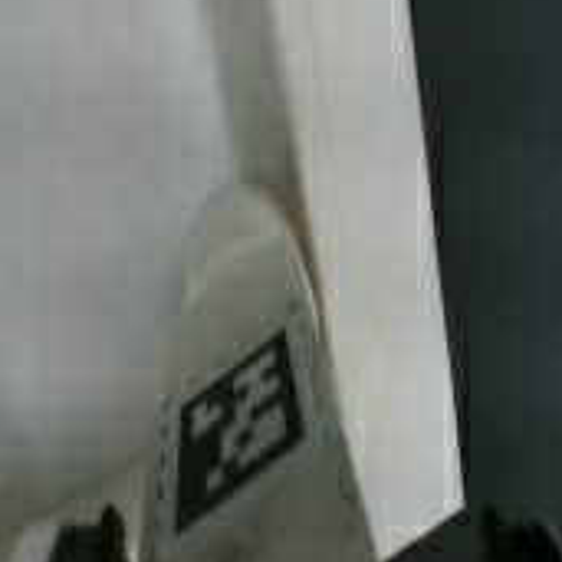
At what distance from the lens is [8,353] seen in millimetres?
144

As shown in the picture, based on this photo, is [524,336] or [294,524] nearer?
[294,524]

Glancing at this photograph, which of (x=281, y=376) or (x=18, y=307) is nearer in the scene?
(x=281, y=376)

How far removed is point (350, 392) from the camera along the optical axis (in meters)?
0.129

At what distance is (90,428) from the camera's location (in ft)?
0.497

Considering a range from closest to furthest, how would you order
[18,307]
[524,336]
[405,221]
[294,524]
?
[294,524] < [405,221] < [18,307] < [524,336]

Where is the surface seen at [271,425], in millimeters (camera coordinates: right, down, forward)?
(-1, 12, 78)

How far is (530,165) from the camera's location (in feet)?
0.506

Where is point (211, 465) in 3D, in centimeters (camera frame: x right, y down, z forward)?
(-1.1, 1.6, 7.9)

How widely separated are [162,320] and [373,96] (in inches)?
2.74

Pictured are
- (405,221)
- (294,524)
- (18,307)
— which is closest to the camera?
(294,524)

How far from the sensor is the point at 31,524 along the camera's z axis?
0.156m

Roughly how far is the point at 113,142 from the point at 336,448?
0.091 m

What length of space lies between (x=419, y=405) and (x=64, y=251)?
9.7 centimetres

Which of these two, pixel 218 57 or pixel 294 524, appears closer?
pixel 294 524

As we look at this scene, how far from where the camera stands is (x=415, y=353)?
0.129 meters

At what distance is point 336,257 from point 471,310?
0.061m

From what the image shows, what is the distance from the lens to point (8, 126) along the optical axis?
13.3cm

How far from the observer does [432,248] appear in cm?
12.4

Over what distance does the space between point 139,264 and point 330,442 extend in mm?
87

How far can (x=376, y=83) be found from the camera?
11.5 centimetres

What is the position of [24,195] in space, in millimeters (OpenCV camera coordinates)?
(-68, -13, 136)
